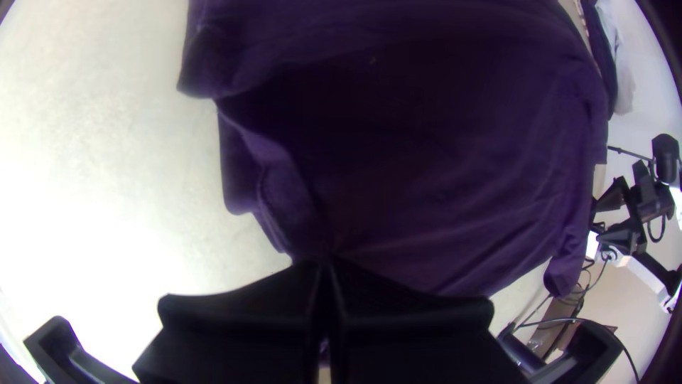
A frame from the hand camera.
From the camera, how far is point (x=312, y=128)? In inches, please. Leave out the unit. 4.0
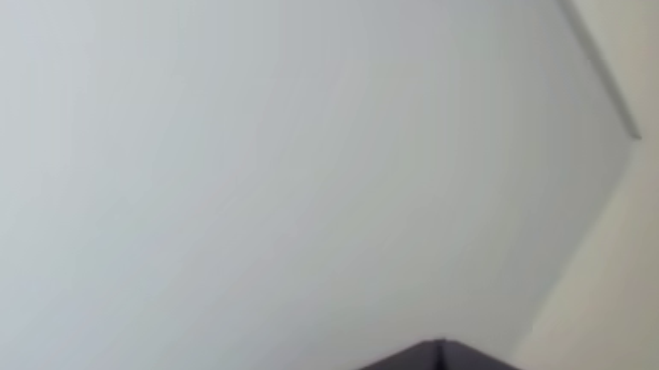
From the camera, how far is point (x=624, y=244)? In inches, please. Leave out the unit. 55.1
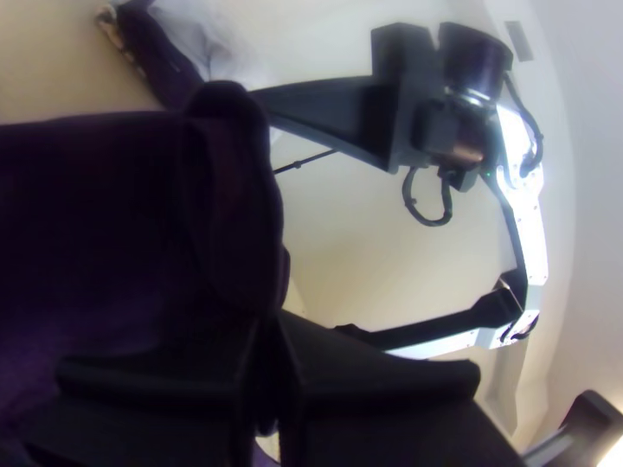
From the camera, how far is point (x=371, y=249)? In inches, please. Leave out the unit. 69.7
